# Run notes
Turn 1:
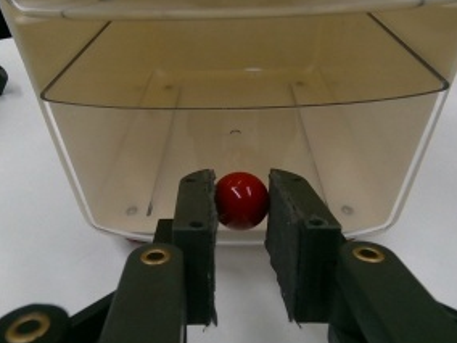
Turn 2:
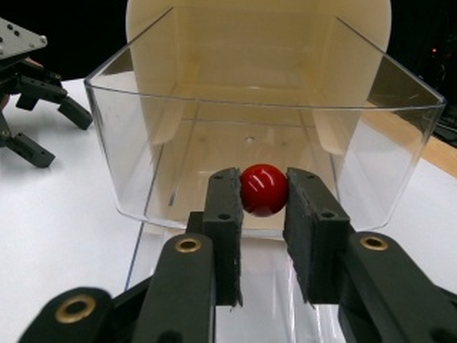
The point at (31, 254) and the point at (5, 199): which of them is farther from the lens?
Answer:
The point at (5, 199) sits farther back.
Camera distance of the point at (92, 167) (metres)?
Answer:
I'd say 0.339 metres.
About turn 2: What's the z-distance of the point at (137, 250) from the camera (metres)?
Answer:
Depth: 0.258 metres.
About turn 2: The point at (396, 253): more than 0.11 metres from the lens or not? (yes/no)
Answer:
No.
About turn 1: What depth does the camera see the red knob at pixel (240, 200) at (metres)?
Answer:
0.095 metres or so.
